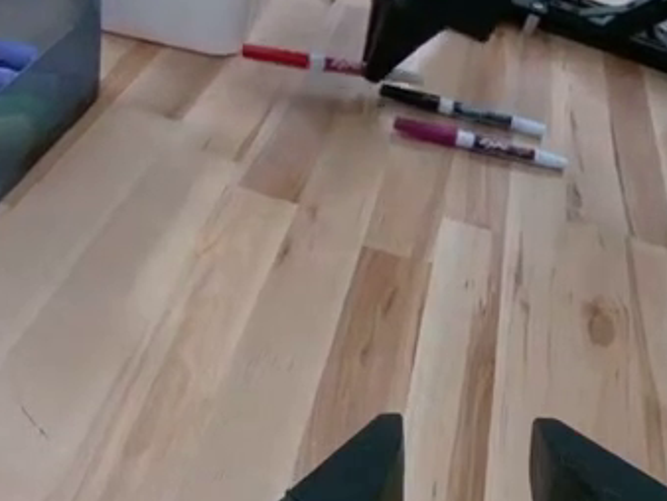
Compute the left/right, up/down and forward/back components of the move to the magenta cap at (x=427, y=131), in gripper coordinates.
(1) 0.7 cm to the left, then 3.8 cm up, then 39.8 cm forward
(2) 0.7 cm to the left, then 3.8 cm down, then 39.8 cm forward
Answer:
(1)
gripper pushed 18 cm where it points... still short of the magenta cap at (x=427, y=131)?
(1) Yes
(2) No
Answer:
(1)
